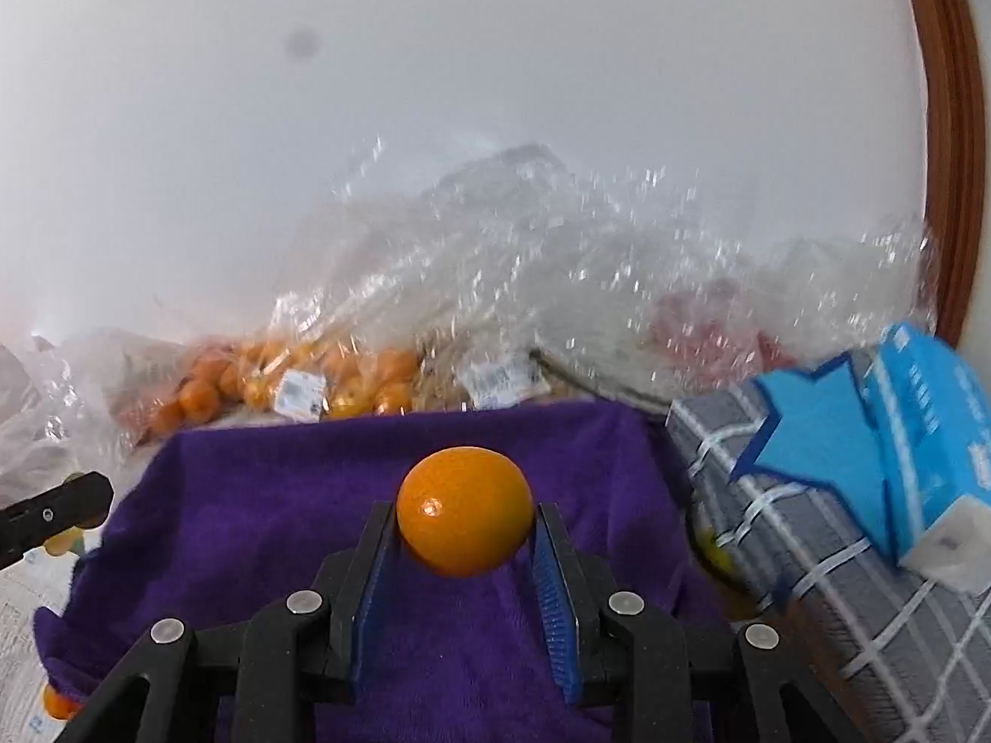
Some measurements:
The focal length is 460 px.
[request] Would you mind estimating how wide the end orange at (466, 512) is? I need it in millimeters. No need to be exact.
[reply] Around 34 mm
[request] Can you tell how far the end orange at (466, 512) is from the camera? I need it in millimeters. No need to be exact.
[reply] Around 106 mm
